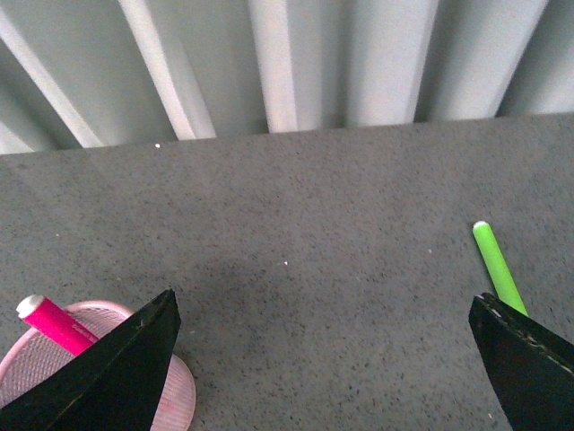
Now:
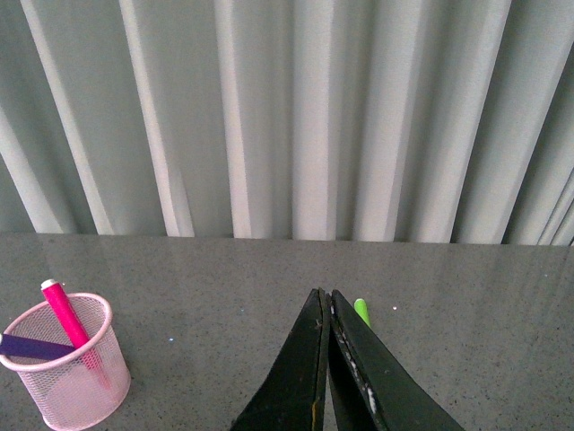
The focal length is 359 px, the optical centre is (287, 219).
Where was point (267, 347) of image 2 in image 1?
[368, 310]
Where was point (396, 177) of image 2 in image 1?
[536, 15]
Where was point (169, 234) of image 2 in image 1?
[181, 137]
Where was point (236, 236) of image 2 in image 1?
[274, 130]
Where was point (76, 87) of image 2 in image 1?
out of view
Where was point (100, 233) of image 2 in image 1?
[84, 145]
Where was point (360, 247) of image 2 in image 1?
[455, 130]
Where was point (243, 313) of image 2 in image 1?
[319, 258]
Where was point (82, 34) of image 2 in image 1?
out of view
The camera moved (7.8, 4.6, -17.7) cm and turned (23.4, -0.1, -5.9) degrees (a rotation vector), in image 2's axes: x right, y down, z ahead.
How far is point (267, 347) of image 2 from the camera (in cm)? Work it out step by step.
Match in image 1: (368, 310)
Lens distortion: small
With the camera's turn undone = (368, 310) rotated by (-23.4, 0.1, 5.9) degrees = (367, 506)
Shift in y = 506 - 347 = 159 px
Pixels from centre = 506 - 219 = 287 px
Depth = (focal length · move down - pixels from centre · move ahead) / shift = (359 · 4.6 - 287 · (-17.7)) / 159 = (1651.4 - (-5079.9)) / 159 = 6731.3 / 159 = 42.3 cm
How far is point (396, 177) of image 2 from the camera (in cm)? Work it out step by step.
Match in image 1: (536, 15)
Lens distortion: small
With the camera's turn undone = (536, 15) rotated by (-23.4, 0.1, 5.9) degrees = (519, 202)
Shift in x = 519 - 396 = 123 px
Pixels from centre = 519 - 287 = 232 px
Depth = (focal length · move right - pixels from centre · move ahead) / shift = (359 · 7.8 - 232 · (-17.7)) / 123 = (2800.2 - (-4106.4)) / 123 = 6906.6 / 123 = 56.2 cm
